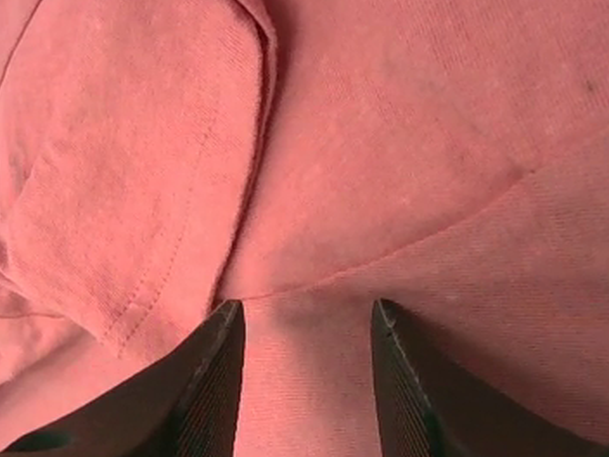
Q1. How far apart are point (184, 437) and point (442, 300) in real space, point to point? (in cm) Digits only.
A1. 6.9

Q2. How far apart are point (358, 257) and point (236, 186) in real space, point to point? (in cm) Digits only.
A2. 3.3

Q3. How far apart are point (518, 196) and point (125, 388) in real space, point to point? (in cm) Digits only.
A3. 7.4

